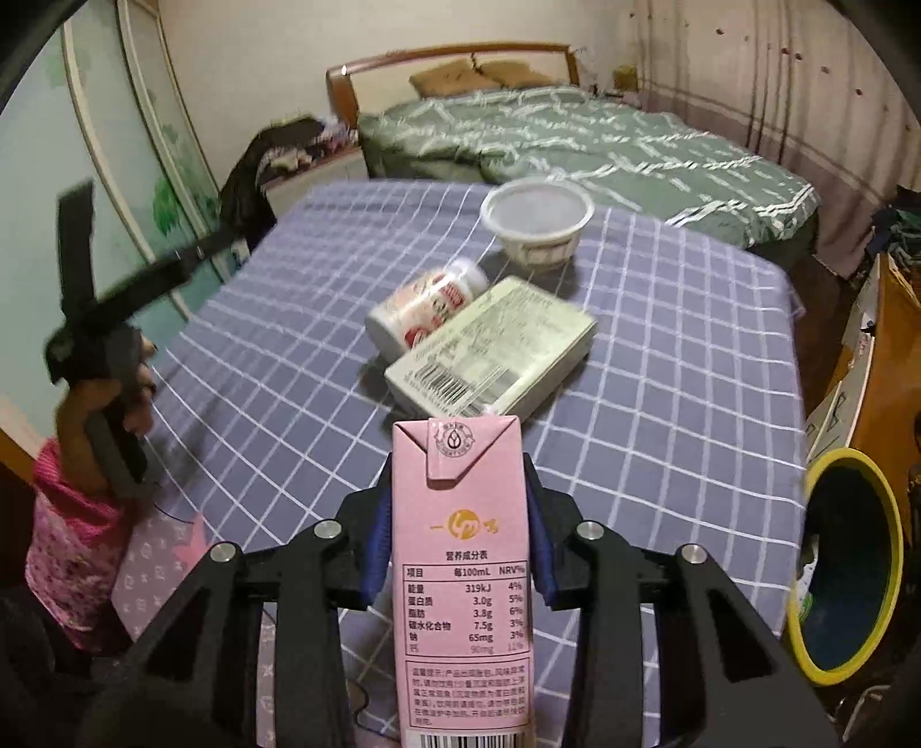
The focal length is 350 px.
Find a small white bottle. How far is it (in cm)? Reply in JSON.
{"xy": [426, 305], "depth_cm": 22.2}
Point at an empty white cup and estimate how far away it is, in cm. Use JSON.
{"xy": [539, 222], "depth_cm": 30.5}
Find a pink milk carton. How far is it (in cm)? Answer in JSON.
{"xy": [461, 576], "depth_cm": 8.3}
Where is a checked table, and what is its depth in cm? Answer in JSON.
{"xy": [691, 357], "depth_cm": 21.9}
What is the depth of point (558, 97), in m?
1.677
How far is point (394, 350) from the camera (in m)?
0.224
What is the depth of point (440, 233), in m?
0.359
